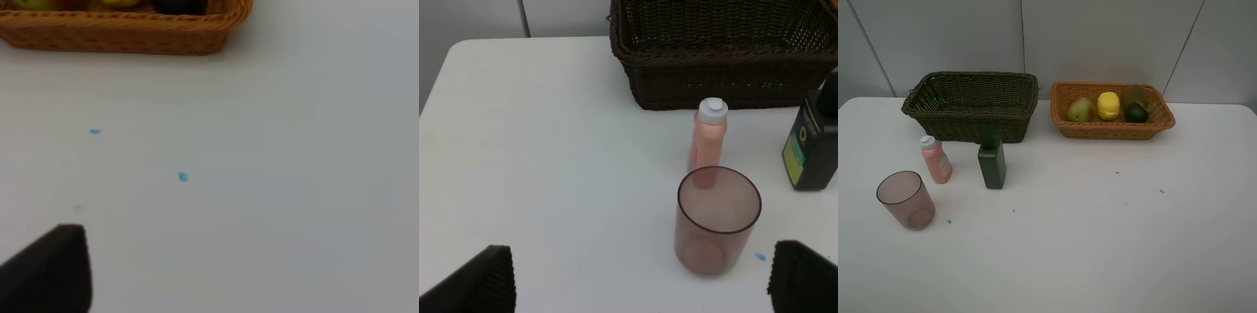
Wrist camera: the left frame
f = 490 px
Along the approach vector, what's the offset from the TCP to the orange basket seen at [123, 28] in cm?

38.7 cm

With respect to the gripper, is the orange basket seen at [123, 28] located on the left or on the right?

Left

